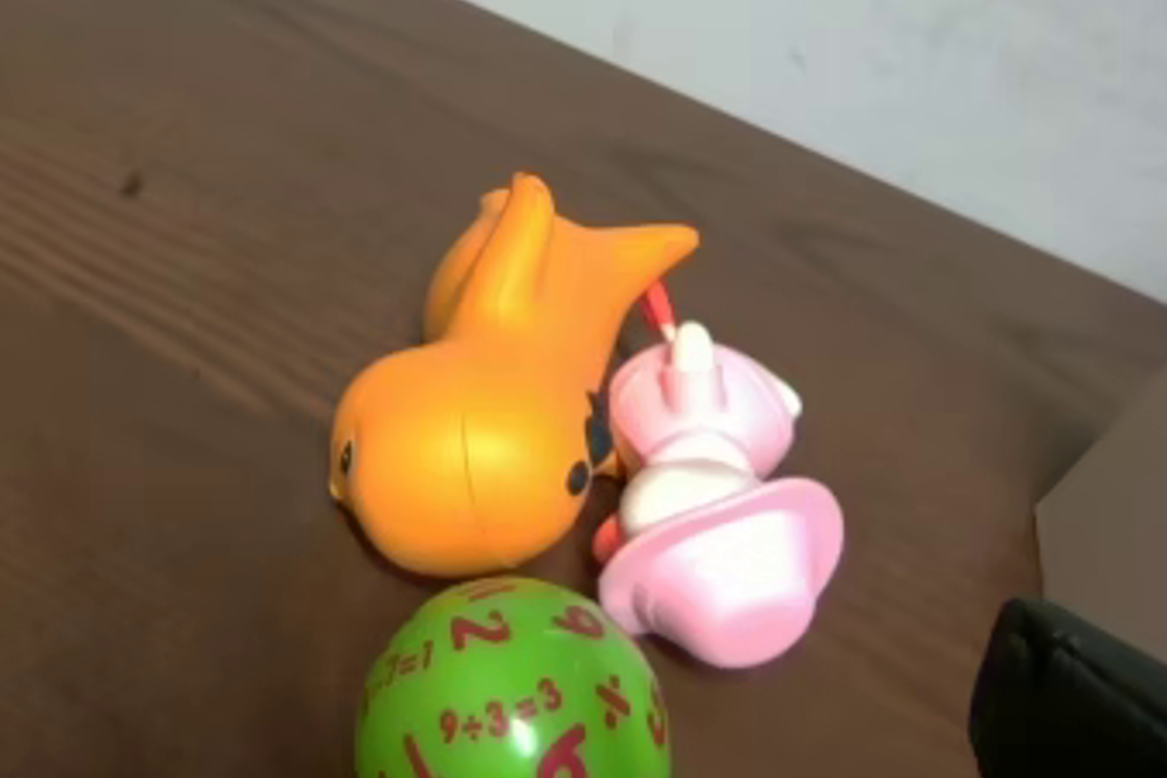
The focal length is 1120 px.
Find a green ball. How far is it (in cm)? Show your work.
Position in the image: (514, 759)
Opposite edges: (359, 729), (666, 729)
Size in pixels = 666 - 359 = 307 px
Real size: about 6.2 cm
Depth = focal length * real size / size in pixels = 1120 * 6.2 / 307 = 22.6 cm
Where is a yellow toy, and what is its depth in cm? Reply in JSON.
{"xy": [463, 466], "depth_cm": 27.4}
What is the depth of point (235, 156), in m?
0.443
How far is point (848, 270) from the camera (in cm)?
51.4
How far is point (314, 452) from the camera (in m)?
0.334
